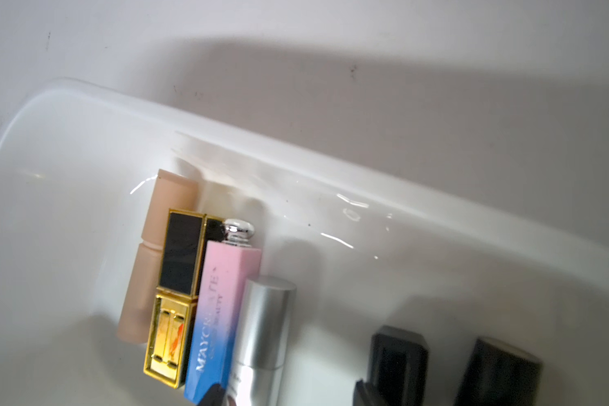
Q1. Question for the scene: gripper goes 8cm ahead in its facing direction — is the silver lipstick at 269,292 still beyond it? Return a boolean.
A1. false

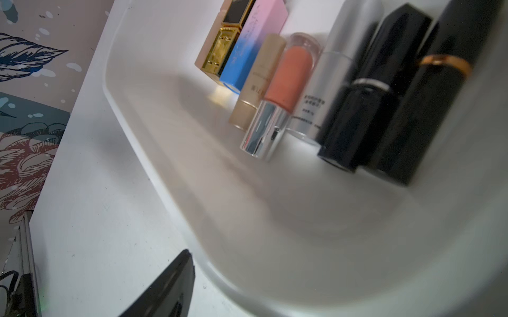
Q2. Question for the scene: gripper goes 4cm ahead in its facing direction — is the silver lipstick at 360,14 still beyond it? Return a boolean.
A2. true

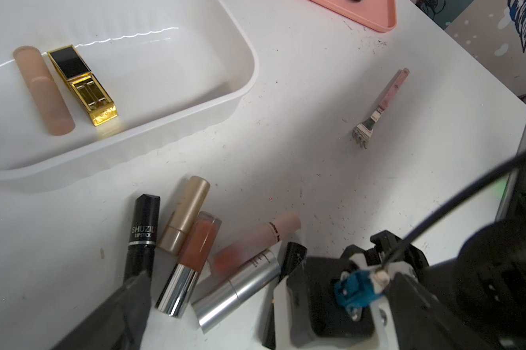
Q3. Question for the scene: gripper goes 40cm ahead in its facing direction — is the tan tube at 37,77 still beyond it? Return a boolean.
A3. false

